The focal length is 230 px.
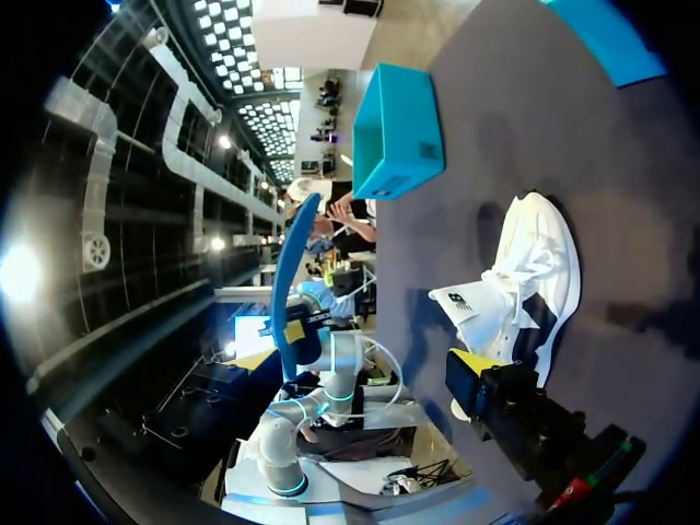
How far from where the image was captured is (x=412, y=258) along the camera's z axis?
658mm

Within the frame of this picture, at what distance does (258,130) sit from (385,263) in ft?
27.351

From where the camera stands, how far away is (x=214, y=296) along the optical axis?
19.923 ft

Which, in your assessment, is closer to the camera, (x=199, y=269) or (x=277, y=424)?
(x=277, y=424)

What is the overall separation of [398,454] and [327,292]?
2548 mm

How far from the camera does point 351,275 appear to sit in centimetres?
279.2

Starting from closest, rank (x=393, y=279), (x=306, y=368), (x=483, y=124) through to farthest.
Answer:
(x=483, y=124) → (x=306, y=368) → (x=393, y=279)

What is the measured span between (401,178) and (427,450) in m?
2.761

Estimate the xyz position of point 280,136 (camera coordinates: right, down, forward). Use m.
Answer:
(-3.023, -4.741, 6.847)

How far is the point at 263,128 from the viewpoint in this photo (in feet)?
21.152

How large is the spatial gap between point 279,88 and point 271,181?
139.94 inches

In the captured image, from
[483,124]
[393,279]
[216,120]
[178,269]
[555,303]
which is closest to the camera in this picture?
[555,303]

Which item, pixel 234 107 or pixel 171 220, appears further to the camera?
pixel 234 107

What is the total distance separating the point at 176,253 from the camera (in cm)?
444.1

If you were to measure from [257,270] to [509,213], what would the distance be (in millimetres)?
8086

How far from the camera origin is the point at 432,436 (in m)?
1.881

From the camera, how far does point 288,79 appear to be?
503.8cm

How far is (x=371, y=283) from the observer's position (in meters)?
3.259

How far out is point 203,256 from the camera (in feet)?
18.368

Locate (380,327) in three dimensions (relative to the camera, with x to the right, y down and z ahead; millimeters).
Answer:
(69, 271, 1038)

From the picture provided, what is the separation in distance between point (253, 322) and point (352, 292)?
1298mm

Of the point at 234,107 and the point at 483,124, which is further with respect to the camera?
the point at 234,107

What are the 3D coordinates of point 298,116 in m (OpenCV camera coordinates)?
(-2.233, -5.070, 6.213)
